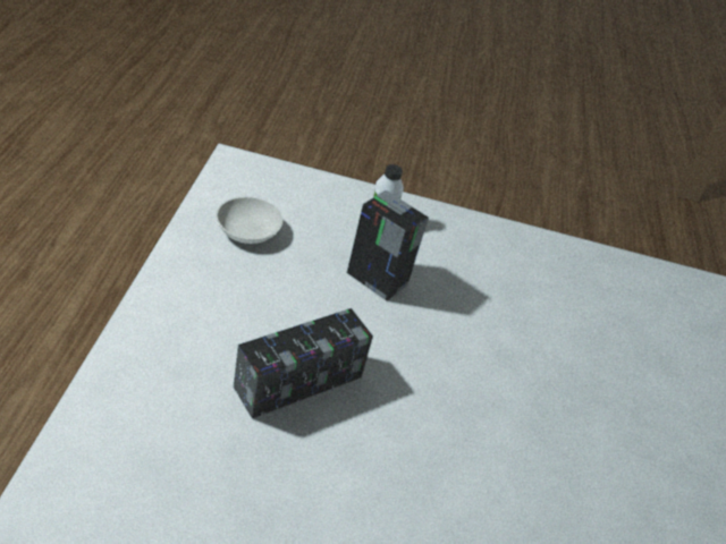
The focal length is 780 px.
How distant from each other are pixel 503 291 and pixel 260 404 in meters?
0.504

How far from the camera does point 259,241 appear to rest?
4.241 feet

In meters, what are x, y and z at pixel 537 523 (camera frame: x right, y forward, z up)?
(0.225, 1.024, -0.325)

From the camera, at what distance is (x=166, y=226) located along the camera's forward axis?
2.388 m

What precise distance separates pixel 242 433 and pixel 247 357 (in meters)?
0.107

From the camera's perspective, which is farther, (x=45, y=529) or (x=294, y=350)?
(x=294, y=350)

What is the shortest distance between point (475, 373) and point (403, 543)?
0.317 metres

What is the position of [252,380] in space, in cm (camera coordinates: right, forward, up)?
(-14.4, 101.5, -14.1)

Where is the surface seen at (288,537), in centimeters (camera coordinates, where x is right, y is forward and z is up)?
(-9.0, 94.1, -32.1)

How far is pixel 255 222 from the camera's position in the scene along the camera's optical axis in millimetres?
1351

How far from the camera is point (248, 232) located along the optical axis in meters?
1.328

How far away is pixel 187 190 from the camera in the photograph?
2532 millimetres

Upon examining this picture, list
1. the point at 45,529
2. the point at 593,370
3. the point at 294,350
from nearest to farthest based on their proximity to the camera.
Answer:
the point at 45,529, the point at 294,350, the point at 593,370

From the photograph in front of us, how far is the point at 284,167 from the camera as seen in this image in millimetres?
1493

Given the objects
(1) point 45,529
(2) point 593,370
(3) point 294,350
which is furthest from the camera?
(2) point 593,370

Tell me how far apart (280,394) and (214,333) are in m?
0.165

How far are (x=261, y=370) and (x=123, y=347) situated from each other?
23.5cm

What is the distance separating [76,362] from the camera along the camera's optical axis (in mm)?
1951

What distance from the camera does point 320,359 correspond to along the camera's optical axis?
1050mm

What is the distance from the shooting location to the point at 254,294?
4.035 feet

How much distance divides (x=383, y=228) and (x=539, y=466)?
0.411 meters

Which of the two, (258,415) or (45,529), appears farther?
(258,415)
